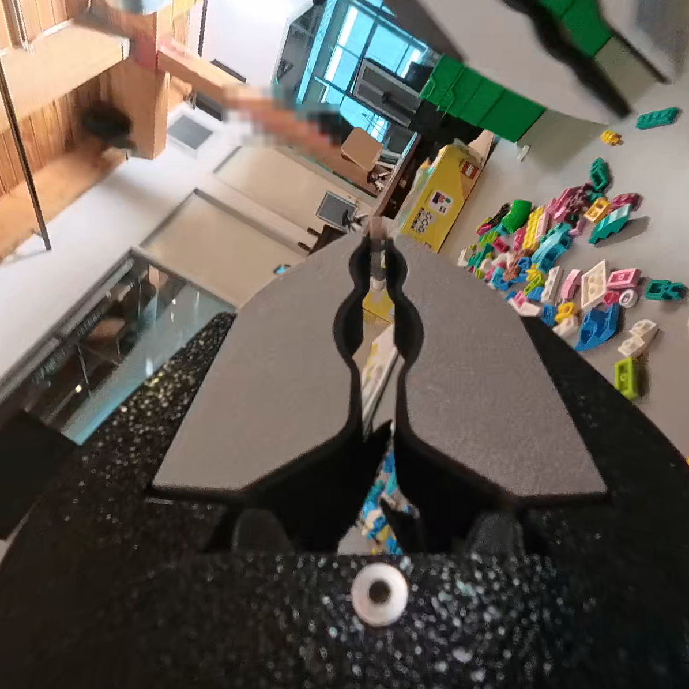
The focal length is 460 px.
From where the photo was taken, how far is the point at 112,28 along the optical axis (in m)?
3.422

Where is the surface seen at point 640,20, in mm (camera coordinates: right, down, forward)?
(79, -86, 106)

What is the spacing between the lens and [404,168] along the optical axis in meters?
2.583

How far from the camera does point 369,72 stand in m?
1.836

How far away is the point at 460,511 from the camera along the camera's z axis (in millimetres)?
73

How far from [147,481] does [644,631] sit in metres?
0.062

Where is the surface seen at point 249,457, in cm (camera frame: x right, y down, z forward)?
(-1.3, 1.5, 7.2)

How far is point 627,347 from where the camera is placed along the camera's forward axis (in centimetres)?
17.9

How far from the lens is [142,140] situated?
14.576ft

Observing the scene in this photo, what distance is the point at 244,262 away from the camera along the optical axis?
466.0 centimetres

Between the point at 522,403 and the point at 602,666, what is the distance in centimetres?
3.6

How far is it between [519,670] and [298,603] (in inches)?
0.89

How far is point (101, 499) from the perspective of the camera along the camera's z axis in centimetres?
6.9

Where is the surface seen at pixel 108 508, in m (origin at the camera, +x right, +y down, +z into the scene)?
(-0.030, 0.020, 0.067)

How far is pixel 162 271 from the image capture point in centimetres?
432.2
